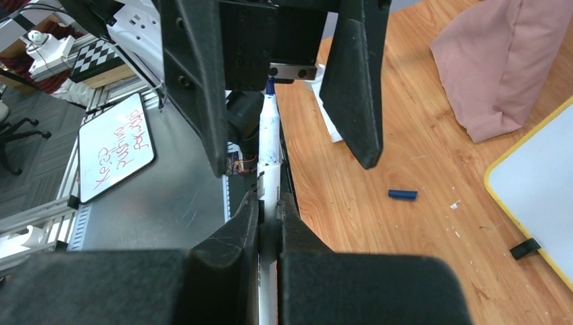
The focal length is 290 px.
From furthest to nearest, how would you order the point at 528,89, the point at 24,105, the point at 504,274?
1. the point at 24,105
2. the point at 528,89
3. the point at 504,274

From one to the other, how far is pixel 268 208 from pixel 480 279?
375 millimetres

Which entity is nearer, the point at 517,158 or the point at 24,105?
the point at 517,158

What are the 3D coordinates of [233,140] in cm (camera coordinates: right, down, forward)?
(-9.0, -3.7, 52.2)

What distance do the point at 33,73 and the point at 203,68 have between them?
140.3cm

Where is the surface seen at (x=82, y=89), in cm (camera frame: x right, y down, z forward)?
(-99.2, -35.3, 141.4)

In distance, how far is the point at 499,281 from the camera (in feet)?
1.162

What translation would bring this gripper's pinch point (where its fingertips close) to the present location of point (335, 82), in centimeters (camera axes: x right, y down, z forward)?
(3.5, -6.4, 1.5)

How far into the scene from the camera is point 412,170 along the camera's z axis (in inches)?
18.26

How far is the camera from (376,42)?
139 millimetres

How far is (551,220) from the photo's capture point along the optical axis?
32.7 centimetres

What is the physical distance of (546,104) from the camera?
0.447 metres

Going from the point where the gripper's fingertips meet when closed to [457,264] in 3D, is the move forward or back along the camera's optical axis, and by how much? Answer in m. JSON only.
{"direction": "forward", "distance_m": 0.228}

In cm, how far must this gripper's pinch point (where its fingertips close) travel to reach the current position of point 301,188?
36.6

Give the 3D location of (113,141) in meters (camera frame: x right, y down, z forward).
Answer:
(-0.448, -0.052, 0.757)

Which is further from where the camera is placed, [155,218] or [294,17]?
[155,218]

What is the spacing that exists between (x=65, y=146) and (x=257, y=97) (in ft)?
8.437

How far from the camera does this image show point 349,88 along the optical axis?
149mm

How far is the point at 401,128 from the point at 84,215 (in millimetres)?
700

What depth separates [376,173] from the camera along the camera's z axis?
481 mm

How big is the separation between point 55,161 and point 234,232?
285.7cm

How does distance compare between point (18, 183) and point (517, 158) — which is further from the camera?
point (18, 183)

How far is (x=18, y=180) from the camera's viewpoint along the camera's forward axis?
233.8 centimetres

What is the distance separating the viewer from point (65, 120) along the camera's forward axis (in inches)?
102.17

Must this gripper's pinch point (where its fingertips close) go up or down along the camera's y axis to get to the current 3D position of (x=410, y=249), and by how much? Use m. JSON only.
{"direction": "down", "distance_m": 0.104}

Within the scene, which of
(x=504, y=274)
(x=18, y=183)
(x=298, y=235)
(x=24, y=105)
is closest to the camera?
(x=298, y=235)

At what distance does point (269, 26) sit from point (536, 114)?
49.1 cm
